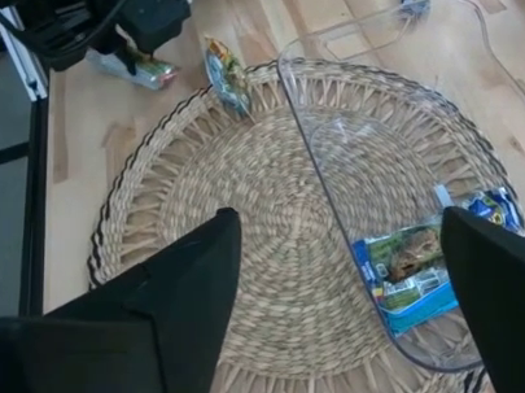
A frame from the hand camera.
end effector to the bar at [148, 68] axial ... 37.7cm
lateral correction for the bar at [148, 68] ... Left by 19.2cm
